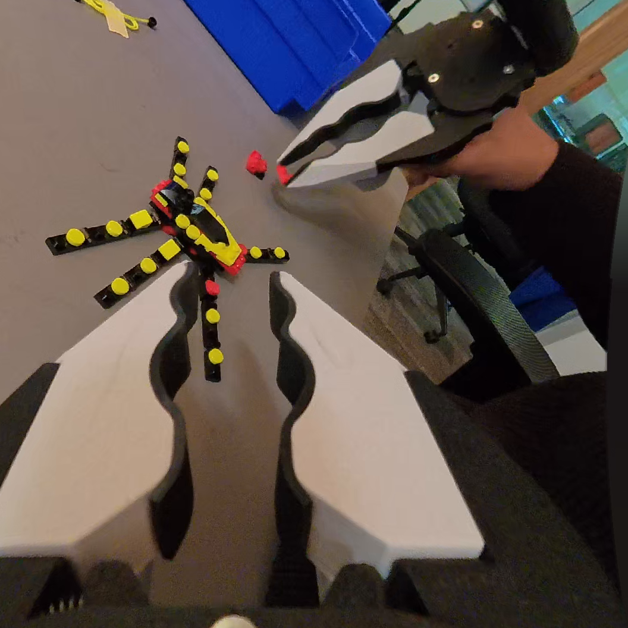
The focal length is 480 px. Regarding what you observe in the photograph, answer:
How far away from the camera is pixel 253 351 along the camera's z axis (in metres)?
0.278

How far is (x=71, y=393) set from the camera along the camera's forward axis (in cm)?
8.2

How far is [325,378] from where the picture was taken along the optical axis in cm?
9.4

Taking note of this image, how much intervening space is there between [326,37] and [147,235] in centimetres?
27.0

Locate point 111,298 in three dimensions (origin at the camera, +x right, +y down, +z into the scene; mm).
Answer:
(-95, -6, 210)

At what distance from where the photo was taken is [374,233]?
1.695ft

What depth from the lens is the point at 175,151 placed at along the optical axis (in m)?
0.308

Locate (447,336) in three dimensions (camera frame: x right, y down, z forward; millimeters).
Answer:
(675, 128, 2681)

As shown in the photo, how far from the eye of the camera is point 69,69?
0.268m

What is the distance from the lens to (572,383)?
1.037ft

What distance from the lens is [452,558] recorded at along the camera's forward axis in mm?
66

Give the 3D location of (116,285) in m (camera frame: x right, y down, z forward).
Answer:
(-0.094, -0.013, 0.213)

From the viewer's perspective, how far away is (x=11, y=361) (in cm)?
16.5
